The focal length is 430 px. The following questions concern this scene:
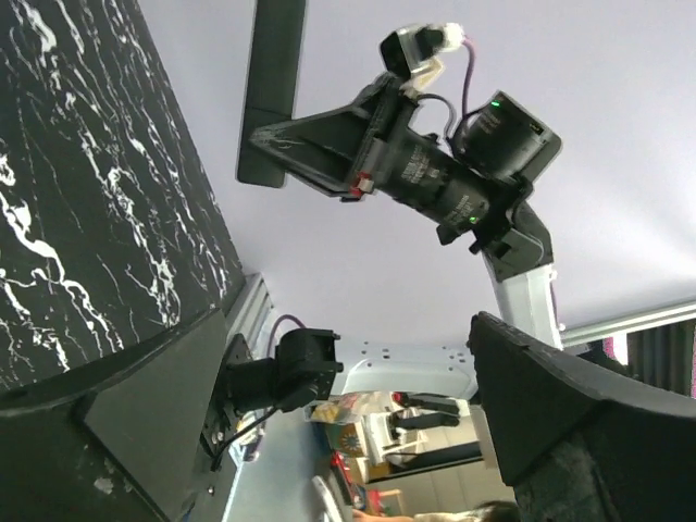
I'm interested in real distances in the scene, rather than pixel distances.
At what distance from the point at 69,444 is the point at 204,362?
0.063 meters

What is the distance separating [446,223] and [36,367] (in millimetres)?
335

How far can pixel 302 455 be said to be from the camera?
2.515 ft

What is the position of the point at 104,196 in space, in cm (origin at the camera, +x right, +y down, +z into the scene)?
(-24.0, -6.7, 41.2)

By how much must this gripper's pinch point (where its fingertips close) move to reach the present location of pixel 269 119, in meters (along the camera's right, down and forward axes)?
(-0.059, -0.129, 0.169)

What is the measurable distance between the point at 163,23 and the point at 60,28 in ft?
0.907

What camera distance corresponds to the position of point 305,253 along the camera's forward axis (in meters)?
0.816

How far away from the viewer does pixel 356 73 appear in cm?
69.7

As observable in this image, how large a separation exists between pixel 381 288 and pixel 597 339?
46.6cm

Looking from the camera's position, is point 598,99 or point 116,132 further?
point 598,99

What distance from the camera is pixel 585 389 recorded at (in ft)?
0.263

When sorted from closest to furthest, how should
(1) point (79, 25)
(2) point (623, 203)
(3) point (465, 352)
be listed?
(1) point (79, 25), (3) point (465, 352), (2) point (623, 203)

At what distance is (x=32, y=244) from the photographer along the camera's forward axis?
31.2 cm

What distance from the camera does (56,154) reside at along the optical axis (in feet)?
1.182

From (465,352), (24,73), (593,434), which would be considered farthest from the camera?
(465,352)

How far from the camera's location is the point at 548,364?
0.095 metres

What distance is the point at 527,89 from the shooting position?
2.311ft

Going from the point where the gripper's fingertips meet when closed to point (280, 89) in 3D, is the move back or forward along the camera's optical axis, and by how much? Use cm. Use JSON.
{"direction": "forward", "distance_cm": 16.6}

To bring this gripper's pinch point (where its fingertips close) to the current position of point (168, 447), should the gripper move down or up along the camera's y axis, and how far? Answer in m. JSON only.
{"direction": "down", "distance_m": 0.027}

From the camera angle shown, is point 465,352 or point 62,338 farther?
point 465,352

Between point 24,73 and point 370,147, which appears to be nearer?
point 370,147

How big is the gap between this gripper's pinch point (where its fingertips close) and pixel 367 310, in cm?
72.1

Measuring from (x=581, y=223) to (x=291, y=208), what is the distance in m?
0.544

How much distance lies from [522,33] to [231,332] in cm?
65.5

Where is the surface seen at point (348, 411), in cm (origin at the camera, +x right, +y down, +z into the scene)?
(-0.2, 28.4, 82.0)

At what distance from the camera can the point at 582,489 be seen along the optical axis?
0.077m

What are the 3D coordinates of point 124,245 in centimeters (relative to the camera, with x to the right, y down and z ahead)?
(-22.7, -2.0, 42.4)
